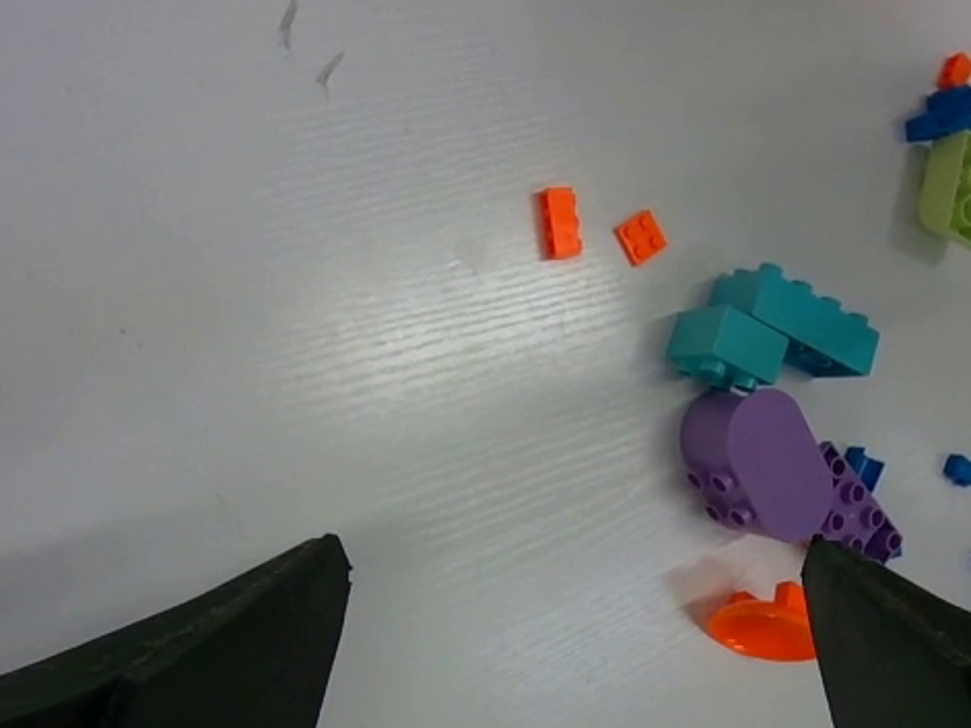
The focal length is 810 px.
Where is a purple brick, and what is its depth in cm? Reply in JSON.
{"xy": [757, 469], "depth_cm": 30.2}
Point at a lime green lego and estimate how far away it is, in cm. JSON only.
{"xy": [963, 170], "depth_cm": 36.0}
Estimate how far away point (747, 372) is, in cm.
29.7
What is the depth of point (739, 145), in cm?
32.5
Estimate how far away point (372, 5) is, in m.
0.26
